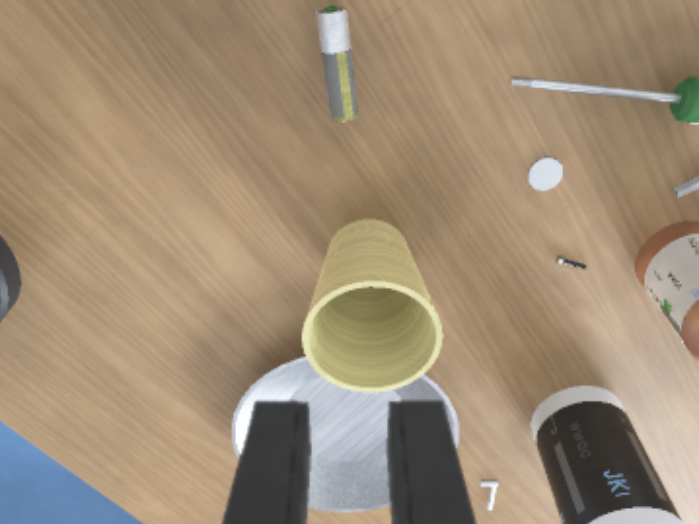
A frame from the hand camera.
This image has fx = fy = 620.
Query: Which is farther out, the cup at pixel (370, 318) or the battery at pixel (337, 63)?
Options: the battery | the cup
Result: the cup
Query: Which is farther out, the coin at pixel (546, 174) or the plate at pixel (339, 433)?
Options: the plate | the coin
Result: the plate
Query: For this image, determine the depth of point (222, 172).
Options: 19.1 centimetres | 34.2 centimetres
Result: 34.2 centimetres
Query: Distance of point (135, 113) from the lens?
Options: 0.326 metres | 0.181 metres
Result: 0.326 metres
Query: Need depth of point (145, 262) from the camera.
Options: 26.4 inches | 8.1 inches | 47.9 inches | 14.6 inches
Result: 14.6 inches
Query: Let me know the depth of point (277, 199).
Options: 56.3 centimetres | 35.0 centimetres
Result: 35.0 centimetres
